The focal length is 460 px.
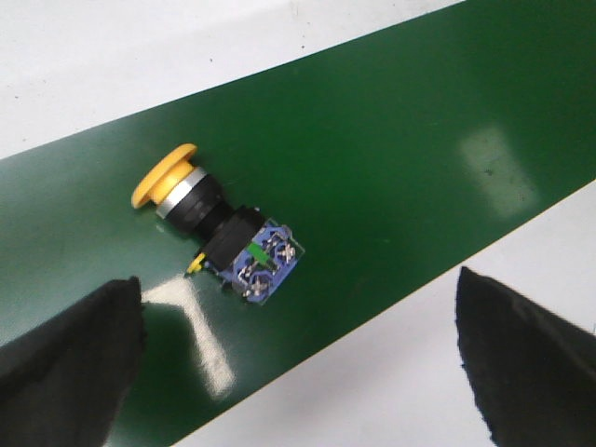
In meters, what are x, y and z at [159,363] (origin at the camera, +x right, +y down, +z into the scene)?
(-0.064, 0.074, 0.213)

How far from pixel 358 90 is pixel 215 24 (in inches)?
4.59

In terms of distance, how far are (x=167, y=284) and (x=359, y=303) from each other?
98 mm

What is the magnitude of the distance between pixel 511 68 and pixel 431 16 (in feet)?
0.208

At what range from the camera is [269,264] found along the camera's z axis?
213 mm

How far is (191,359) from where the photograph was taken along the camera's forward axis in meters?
0.217

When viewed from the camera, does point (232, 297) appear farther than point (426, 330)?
No

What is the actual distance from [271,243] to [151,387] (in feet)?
0.279

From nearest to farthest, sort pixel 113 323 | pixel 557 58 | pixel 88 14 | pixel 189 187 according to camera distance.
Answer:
1. pixel 113 323
2. pixel 189 187
3. pixel 88 14
4. pixel 557 58

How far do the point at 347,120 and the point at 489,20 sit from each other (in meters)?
0.134

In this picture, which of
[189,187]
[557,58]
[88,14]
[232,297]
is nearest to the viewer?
[189,187]

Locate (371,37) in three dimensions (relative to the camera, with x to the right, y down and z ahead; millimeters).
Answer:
(43, -99, 274)

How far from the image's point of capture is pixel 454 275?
330 mm

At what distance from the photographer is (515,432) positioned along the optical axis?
0.280 feet

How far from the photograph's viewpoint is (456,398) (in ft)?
1.008

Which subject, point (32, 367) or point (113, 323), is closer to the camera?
point (32, 367)

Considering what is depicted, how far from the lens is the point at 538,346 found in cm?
8.1

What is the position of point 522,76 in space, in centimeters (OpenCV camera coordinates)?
(14.7, -8.3, 30.2)

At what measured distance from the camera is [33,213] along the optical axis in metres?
0.212

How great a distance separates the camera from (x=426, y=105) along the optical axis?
0.273m

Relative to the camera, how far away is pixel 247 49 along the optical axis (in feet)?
1.015

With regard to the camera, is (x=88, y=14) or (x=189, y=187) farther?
(x=88, y=14)

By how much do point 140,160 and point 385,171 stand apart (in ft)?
0.426
